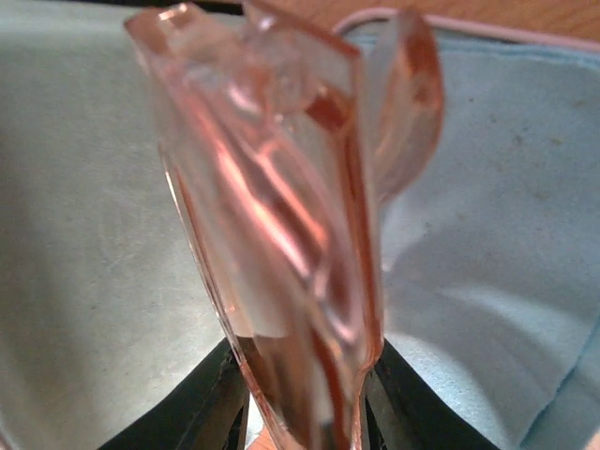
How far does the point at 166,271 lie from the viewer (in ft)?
0.294

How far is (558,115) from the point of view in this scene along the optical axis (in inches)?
2.43

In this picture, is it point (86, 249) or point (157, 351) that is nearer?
point (86, 249)

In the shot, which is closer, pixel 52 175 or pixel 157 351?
pixel 52 175

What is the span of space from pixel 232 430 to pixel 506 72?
0.299 feet

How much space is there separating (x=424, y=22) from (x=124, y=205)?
0.069 metres

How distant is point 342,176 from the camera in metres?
0.088

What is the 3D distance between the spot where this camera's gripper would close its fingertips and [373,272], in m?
0.027

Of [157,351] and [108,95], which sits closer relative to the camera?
[108,95]

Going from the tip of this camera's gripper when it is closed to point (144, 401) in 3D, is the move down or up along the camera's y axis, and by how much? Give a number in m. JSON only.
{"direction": "down", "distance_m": 0.022}

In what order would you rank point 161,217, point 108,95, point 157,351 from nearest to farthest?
point 108,95, point 161,217, point 157,351

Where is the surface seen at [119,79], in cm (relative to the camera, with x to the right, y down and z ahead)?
(-3.0, -2.4, 6.1)

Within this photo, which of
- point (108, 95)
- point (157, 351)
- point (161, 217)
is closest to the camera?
point (108, 95)

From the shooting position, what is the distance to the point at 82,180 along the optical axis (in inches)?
2.58

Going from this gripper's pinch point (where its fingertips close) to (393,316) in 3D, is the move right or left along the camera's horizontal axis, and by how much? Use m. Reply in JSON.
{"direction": "right", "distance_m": 0.024}

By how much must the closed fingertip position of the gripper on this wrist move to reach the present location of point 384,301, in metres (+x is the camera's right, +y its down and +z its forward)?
(0.022, -0.011, 0.004)

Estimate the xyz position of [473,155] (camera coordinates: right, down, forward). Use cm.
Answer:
(3.5, -1.4, 7.3)

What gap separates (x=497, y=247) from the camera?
77 mm

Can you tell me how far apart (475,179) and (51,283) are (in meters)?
0.087

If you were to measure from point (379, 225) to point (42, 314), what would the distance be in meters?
0.077

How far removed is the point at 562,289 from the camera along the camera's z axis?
2.79 inches

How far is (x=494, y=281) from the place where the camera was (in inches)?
3.13

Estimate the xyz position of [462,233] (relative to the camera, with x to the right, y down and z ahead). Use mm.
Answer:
(36, 2, 81)

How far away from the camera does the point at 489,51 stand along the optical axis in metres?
0.065

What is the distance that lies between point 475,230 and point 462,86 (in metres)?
0.030

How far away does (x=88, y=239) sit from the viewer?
0.234ft

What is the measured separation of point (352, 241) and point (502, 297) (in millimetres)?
35
